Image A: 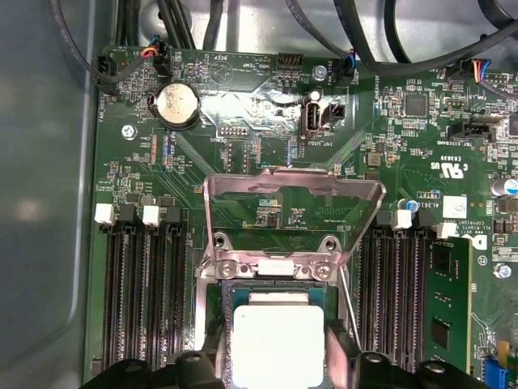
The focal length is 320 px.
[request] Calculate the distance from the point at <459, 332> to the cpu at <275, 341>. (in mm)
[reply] 79 millimeters.
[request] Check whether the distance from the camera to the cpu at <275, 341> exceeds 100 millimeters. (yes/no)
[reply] Yes.
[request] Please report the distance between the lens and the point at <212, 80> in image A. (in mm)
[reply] 162 millimeters.
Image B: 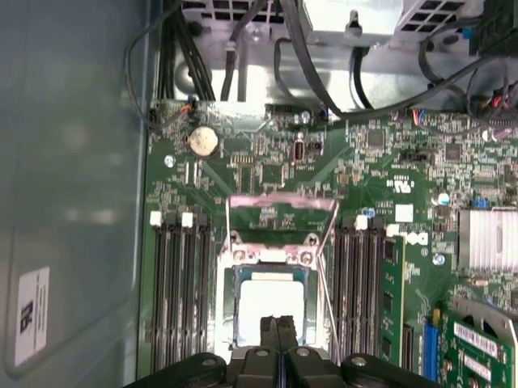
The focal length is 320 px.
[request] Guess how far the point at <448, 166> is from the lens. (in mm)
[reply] 233 millimeters.
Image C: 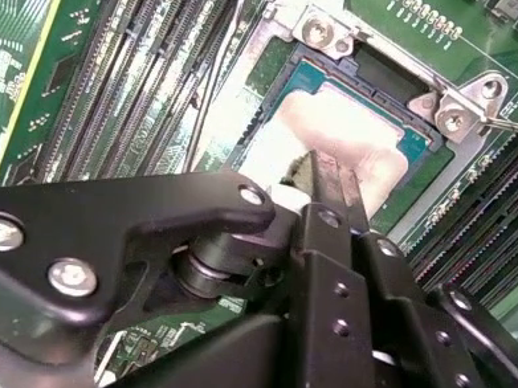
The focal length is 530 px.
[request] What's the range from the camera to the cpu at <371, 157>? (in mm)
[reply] 155 millimeters.
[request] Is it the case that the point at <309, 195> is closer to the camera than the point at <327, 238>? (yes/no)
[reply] No.
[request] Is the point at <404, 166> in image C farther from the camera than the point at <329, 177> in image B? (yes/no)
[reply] No.
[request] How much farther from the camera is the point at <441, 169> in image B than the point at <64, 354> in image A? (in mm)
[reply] 93 millimeters.
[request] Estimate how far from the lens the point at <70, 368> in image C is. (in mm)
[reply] 70 millimeters.
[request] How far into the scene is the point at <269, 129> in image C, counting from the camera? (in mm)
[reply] 154 millimeters.
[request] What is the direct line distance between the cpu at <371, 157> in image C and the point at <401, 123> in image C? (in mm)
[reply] 13 millimeters.
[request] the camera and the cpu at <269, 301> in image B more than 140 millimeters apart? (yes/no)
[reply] Yes.
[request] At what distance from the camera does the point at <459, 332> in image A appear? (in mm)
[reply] 136 millimeters.
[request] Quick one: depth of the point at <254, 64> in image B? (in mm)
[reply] 244 millimeters.
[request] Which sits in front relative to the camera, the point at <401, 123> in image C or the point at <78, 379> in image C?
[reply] The point at <78, 379> in image C.
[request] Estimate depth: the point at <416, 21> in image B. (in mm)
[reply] 227 millimeters.
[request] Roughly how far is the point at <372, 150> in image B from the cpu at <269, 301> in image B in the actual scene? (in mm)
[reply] 129 millimeters.
